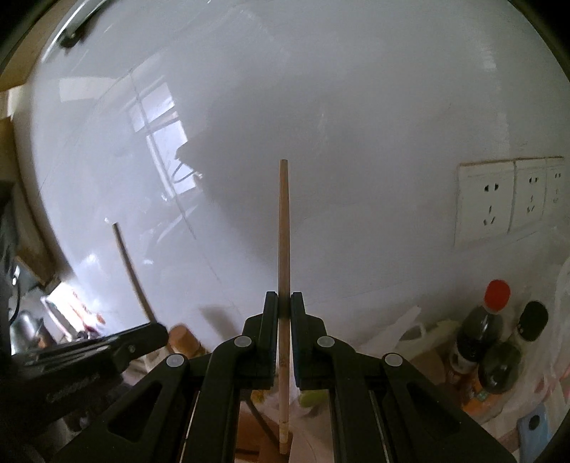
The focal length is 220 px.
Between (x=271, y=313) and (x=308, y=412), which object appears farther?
(x=308, y=412)

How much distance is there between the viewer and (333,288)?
22.4cm

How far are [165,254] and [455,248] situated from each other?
1.079ft

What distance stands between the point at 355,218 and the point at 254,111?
125mm

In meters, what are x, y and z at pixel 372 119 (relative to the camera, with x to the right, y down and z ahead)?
(0.068, -0.096, 0.145)

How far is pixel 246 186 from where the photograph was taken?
0.606 feet

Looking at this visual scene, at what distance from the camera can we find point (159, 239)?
0.223m

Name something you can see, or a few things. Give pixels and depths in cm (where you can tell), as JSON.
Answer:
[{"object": "red-capped bottle", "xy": [481, 331]}, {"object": "white plastic bag", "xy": [394, 336], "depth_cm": 21.7}, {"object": "black-capped bottle", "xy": [527, 321]}]

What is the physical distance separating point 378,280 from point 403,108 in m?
0.169

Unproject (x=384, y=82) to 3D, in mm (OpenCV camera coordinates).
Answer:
(77, -126, 127)

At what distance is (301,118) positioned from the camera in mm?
152

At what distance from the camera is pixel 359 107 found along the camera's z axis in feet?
0.465

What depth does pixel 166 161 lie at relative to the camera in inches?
7.06

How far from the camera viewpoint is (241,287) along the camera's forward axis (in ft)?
0.780

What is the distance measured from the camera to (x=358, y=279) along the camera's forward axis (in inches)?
8.46

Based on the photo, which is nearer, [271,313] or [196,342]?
[271,313]

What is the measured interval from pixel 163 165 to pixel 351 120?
0.581 ft

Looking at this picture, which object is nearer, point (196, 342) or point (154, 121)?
point (154, 121)
